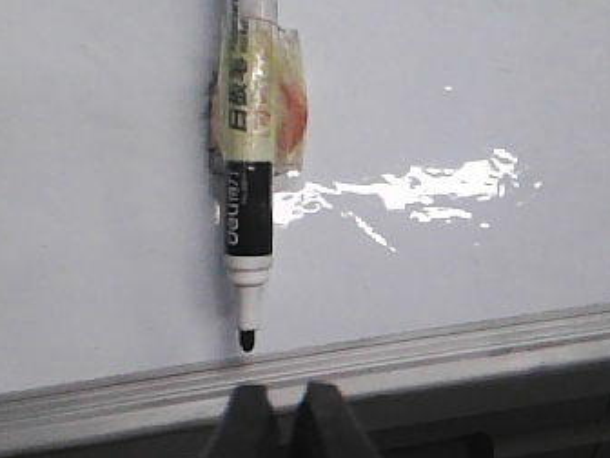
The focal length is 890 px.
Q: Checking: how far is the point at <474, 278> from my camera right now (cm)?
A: About 29.7 centimeters
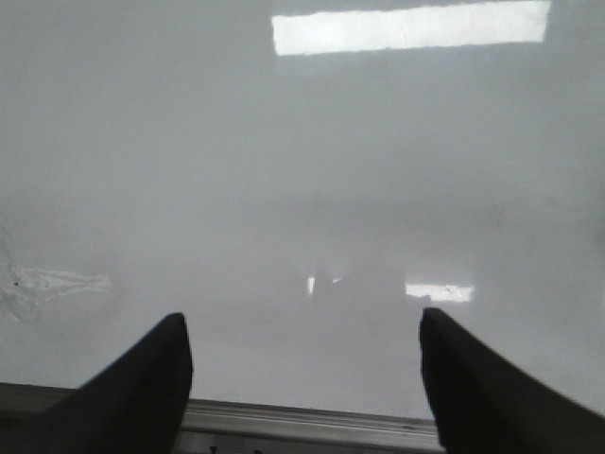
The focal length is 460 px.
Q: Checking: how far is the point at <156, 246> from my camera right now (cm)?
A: About 32.2 centimeters
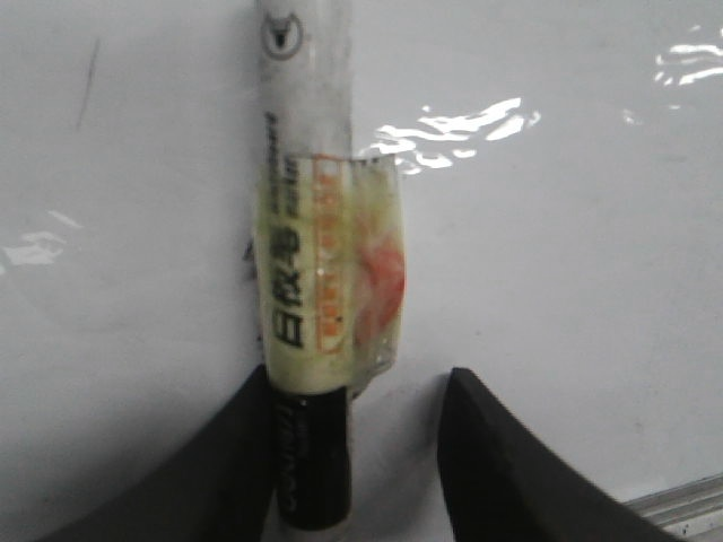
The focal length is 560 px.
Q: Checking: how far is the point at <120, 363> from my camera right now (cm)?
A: About 11.9 centimeters
